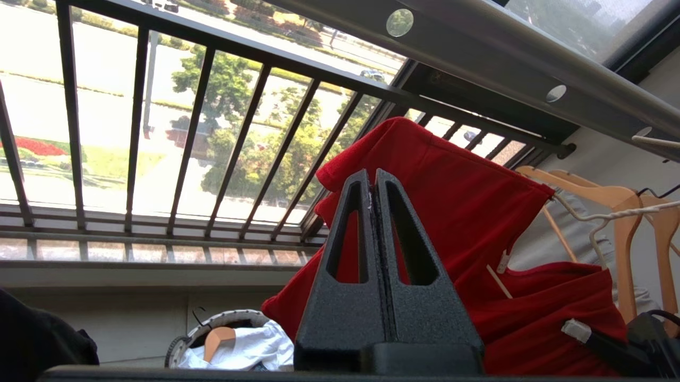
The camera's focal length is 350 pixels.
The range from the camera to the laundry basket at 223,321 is 1126 mm.
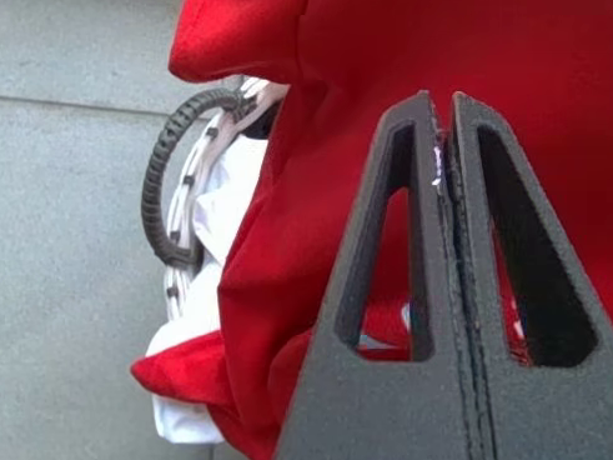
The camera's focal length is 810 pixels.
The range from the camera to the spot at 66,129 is 836 mm.
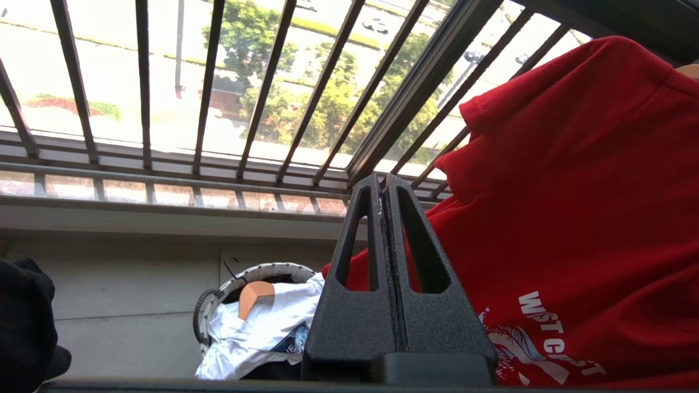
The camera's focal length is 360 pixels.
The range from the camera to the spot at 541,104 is 365 mm.
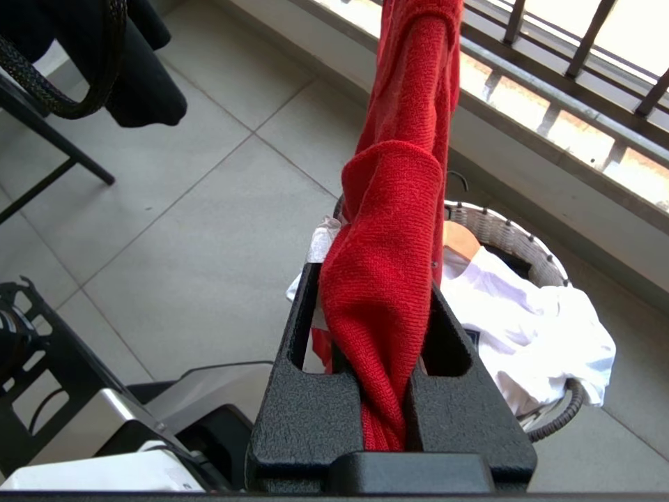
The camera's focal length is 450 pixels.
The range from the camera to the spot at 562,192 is 838 mm.
